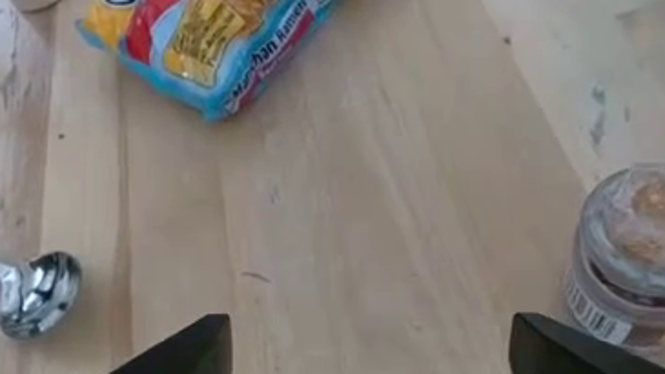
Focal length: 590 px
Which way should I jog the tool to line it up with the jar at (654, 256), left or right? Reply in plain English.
It's right for the jar at (654, 256).

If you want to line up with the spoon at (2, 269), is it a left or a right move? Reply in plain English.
Pretty sure it's left.

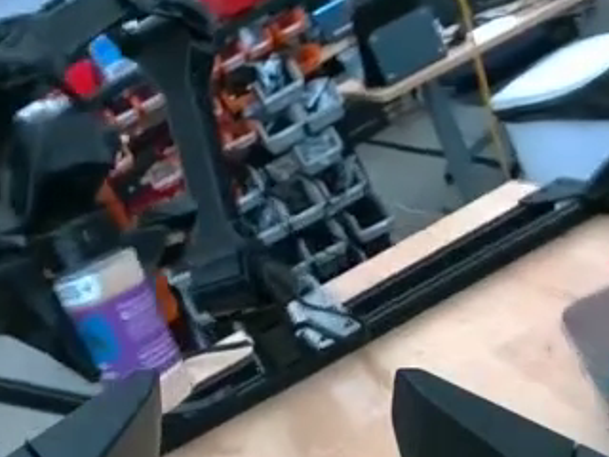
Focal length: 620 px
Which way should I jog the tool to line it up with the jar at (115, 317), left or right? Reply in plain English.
It's left for the jar at (115, 317).

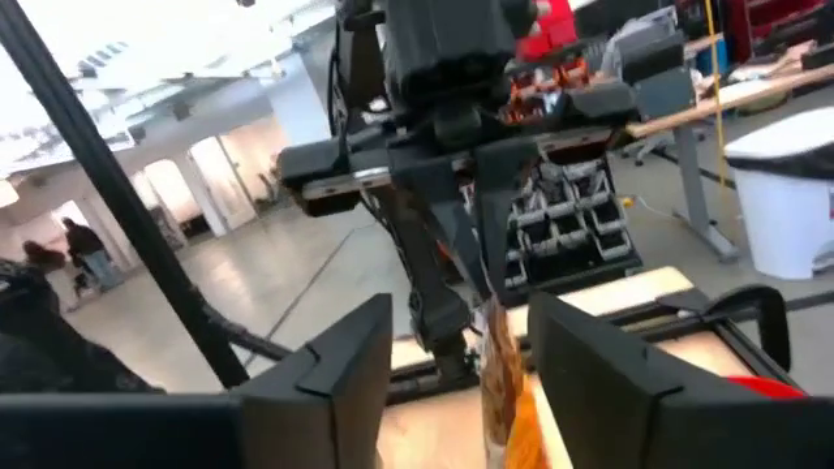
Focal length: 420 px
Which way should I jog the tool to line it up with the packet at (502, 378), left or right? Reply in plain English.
It's right for the packet at (502, 378).

